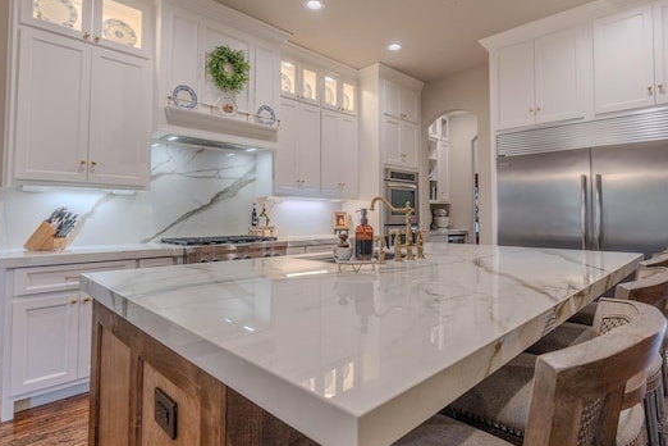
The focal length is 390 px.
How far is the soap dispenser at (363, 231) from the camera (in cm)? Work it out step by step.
Opposite edges: (364, 208), (364, 260)
Physical size ≈ 22.9 cm
Size in pixels = 260 − 208 = 52 px
Depth = focal length × physical size / size in pixels = 390 × 22.9 / 52 = 171.8 cm
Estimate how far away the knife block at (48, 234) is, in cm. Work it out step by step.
Opposite edges: (25, 242), (67, 242)
Physical size ≈ 26.7 cm
Size in pixels = 67 − 25 = 42 px
Depth = focal length × physical size / size in pixels = 390 × 26.7 / 42 = 247.9 cm
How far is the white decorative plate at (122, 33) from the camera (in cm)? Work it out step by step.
Opposite edges: (102, 26), (137, 38)
Physical size ≈ 27.9 cm
Size in pixels = √((137 − 102)² + (38 − 26)²) = 37 px
Depth = focal length × physical size / size in pixels = 390 × 27.9 / 37 = 294.1 cm
